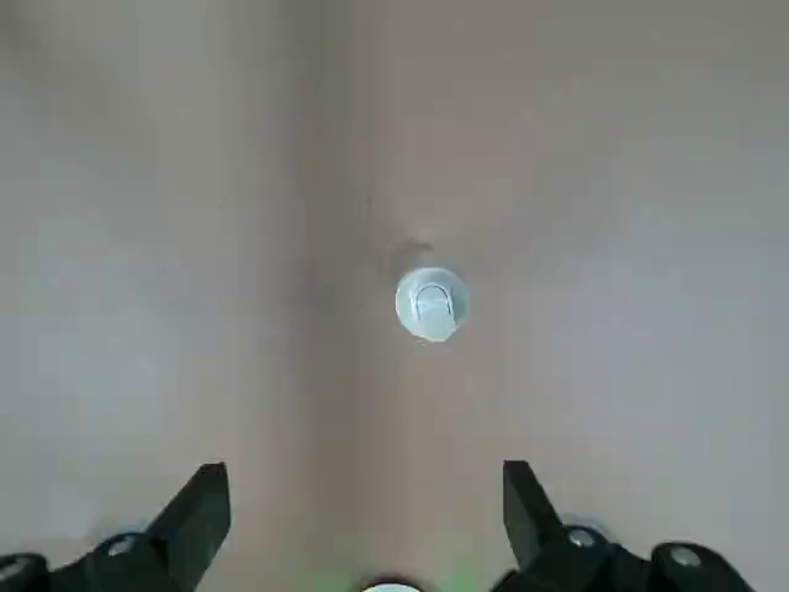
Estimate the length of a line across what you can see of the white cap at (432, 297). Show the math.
Real size ≈ 6.1 cm
Edges: (432, 268), (432, 341)
Size in pixels = 341 - 268 = 73 px
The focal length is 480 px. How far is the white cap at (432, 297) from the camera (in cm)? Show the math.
Distance from the camera = focal length · real size / size in pixels = 480 · 6.1 / 73 = 40.1 cm
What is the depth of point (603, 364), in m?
0.626
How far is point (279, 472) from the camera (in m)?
0.667
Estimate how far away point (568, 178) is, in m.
0.583
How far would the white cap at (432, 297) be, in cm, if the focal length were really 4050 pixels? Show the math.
Distance from the camera = focal length · real size / size in pixels = 4050 · 6.1 / 73 = 338.4 cm
